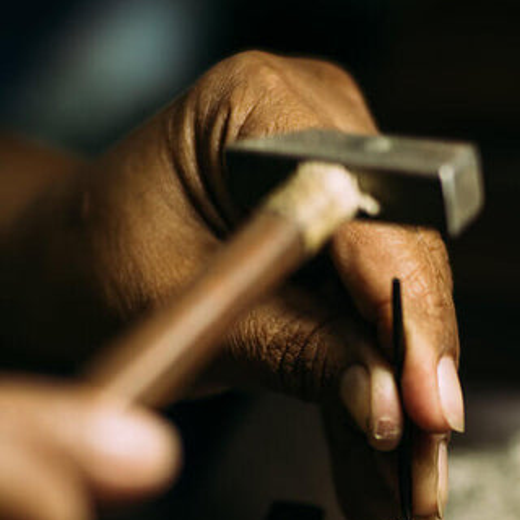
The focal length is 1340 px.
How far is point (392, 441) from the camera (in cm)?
47.4
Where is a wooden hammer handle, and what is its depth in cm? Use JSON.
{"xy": [229, 286], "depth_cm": 36.1}
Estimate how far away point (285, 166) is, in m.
0.413
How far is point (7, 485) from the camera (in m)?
0.308
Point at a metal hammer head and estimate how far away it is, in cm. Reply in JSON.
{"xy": [376, 169], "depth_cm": 39.8}
